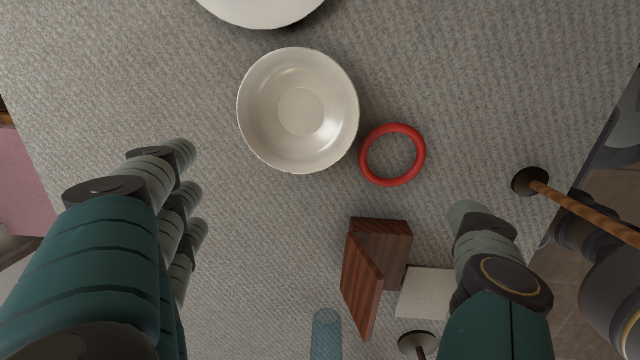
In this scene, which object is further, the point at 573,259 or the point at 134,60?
the point at 573,259

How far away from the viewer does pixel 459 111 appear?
0.38 m

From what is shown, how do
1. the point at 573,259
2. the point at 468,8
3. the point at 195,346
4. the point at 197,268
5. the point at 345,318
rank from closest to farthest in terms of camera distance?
1. the point at 468,8
2. the point at 197,268
3. the point at 345,318
4. the point at 195,346
5. the point at 573,259

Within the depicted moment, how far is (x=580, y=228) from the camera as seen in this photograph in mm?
622

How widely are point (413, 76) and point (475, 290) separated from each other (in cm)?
33.3

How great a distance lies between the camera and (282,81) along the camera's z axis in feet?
1.18

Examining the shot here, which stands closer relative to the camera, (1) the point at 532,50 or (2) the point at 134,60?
(1) the point at 532,50

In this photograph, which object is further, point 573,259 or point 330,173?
point 573,259

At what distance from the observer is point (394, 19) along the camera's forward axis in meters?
0.33

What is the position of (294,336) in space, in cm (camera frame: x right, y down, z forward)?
(-6.8, 41.6, 62.8)

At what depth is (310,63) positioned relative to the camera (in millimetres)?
340

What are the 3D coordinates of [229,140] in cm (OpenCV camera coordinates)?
(-15.9, -6.9, 41.5)

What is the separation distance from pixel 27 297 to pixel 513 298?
6.26 inches

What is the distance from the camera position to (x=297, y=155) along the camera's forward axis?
0.40 m

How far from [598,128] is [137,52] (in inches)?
29.04

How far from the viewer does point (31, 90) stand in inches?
15.56

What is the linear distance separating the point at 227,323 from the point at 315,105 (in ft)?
1.96

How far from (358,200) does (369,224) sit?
0.05m

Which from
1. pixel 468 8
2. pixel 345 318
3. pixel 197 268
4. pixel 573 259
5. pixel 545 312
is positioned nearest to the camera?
pixel 545 312

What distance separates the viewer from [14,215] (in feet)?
2.71

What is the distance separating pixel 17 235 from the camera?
885 mm

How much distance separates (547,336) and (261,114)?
0.38 metres

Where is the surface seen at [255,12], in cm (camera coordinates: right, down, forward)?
(-8.8, -22.8, 32.1)
